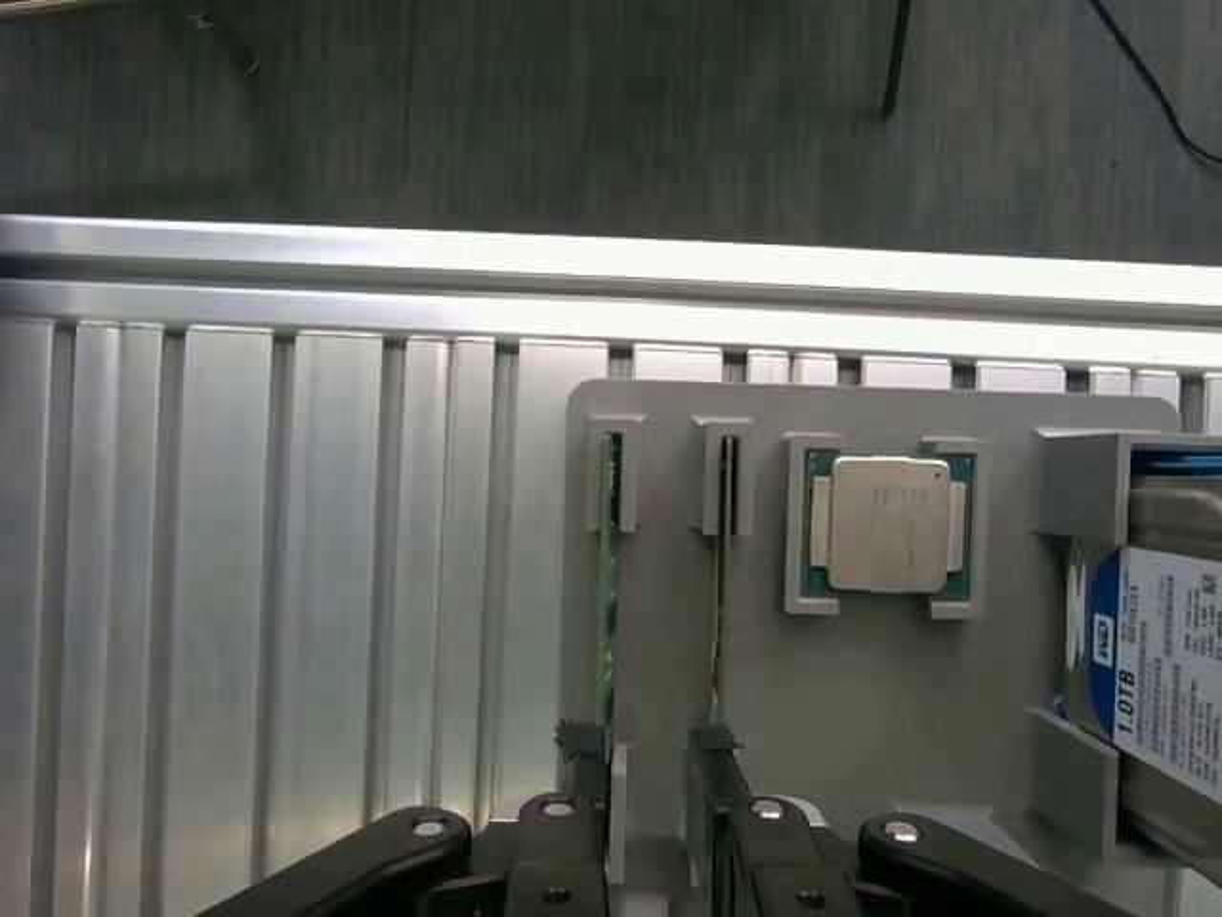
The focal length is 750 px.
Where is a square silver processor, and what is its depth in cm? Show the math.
Position in the image: (888, 539)
Edge pixels: (887, 592), (893, 456)
Span in the image = sqrt((893 - 887)^2 + (592 - 456)^2) = 136 px
Real span: about 4.3 cm
Depth = focal length * real span / span in the image = 750 * 4.3 / 136 = 23.7 cm
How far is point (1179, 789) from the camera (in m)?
0.195
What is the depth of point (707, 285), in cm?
26.2
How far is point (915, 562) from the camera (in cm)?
23.9
